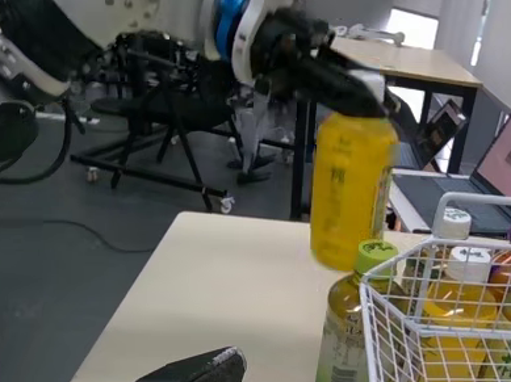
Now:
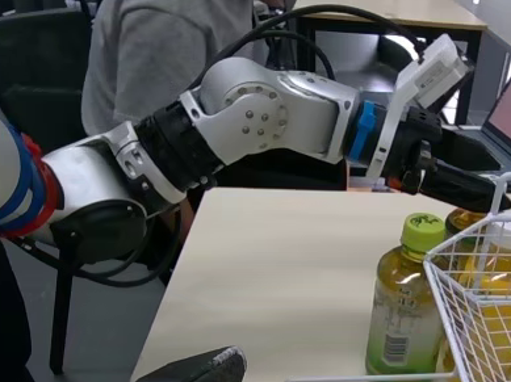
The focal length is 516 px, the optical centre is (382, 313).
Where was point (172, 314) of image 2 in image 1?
[119, 333]
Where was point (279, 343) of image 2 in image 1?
hidden
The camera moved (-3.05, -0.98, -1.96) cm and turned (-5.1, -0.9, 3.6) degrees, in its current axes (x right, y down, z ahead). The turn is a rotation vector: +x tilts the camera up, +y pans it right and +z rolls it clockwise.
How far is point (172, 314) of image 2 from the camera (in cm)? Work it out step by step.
In image 1: (119, 333)
Lens distortion: small
Without the rotation = (119, 333) rotated by (5.1, 0.9, -3.6) degrees = (130, 303)
Disparity in x = 130 - 172 = -42 px
Pixels from centre = 130 - 382 = -252 px
Depth = (focal length * move right - pixels from centre * move ahead) / disparity = (516 * (-3.05) - (-252) * (-1.96)) / (-42) = (-1573.8 - 493.92) / (-42) = -2067.72 / (-42) = 49.2 cm
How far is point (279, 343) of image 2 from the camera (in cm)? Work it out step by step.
In image 1: hidden, so can't triangulate
Estimated depth ~ 46.1 cm
